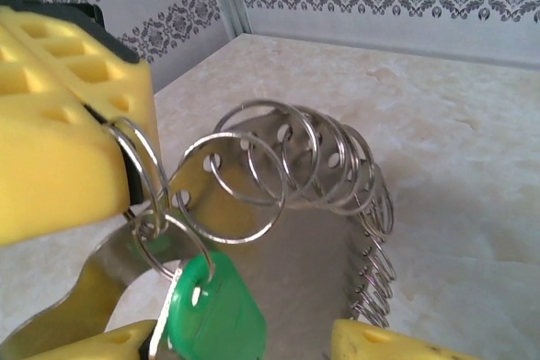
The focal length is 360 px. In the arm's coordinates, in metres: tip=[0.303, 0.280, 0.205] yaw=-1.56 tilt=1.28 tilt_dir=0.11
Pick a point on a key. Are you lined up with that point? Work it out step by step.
Key: at (213, 321)
Spot straight below the gripper: (248, 337)
Offset right in the picture ~ -0.003 m
Offset up in the picture ~ -0.003 m
Picture right, in the arm's axes = (cos(yaw), sin(yaw)) = (cos(-1.56), sin(-1.56)) = (0.011, -1.000)
Picture up, in the arm's axes = (-sin(yaw), cos(yaw)) = (1.000, 0.011)
Move = offset right * picture right + offset up * picture up = -0.003 * (0.011, -1.000) + (-0.003) * (1.000, 0.011) = (-0.003, 0.003) m
Target = tip + move = (0.303, 0.280) + (-0.003, 0.003) = (0.300, 0.283) m
Distance to move = sqrt((-0.003)**2 + 0.003**2) = 0.004 m
Lined up (within 0.02 m)? 0.004 < 0.02, so yes
